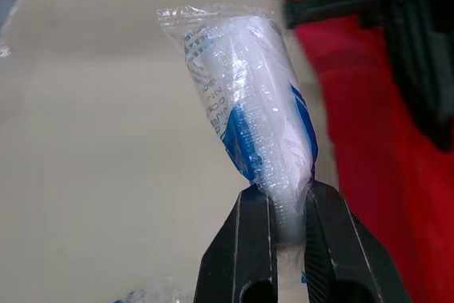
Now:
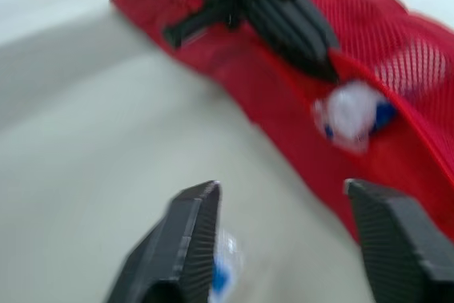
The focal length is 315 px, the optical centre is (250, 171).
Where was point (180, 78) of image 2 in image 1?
hidden
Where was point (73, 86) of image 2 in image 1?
[124, 56]
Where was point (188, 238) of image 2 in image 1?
on the gripper
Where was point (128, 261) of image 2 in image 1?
on the gripper
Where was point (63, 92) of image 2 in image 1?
[112, 59]
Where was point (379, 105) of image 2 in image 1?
moved
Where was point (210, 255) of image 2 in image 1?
on the gripper
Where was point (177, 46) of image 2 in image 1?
moved
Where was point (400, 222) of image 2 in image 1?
on the gripper
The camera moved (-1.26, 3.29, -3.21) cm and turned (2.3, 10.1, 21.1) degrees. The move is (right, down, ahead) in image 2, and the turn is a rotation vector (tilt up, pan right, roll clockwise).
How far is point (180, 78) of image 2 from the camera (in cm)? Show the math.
Same point in image 1: hidden, so can't triangulate
Depth ≈ 22.5 cm
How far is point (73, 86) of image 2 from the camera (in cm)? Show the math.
Same point in image 1: (124, 56)
Lens distortion: small
With the camera's turn undone = (124, 56) rotated by (-2.3, -10.1, -21.1) degrees = (22, 127)
Parallax in x = 22 - 73 = -51 px
Pixels from centre = 22 - 250 = -228 px
Depth = (focal length * move right - pixels from centre * move ahead) / parallax = (315 * (-1.26) - (-228) * (-3.21)) / (-51) = (-396.9 - 731.88) / (-51) = -1128.78 / (-51) = 22.1 cm
